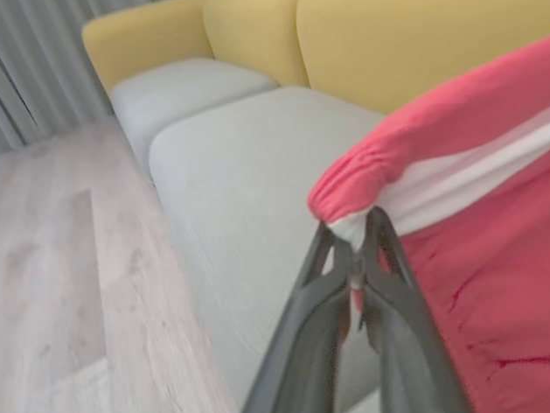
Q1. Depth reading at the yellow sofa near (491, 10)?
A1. Depth: 2.2 feet.

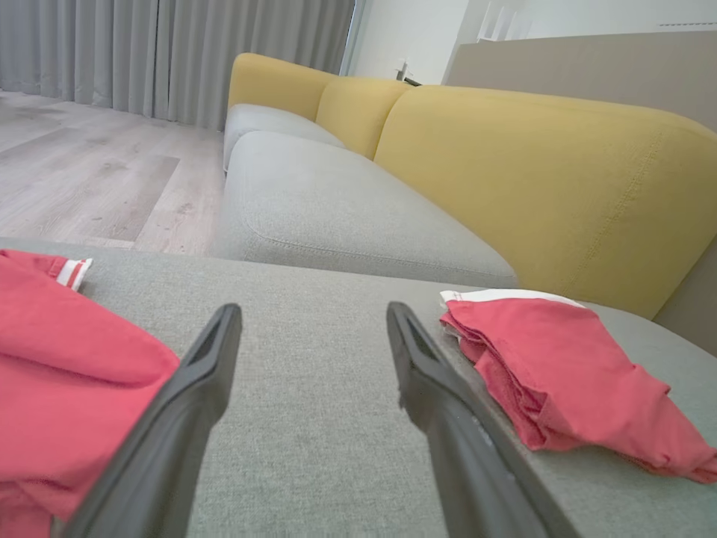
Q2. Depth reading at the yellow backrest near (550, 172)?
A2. Depth: 2.6 feet.

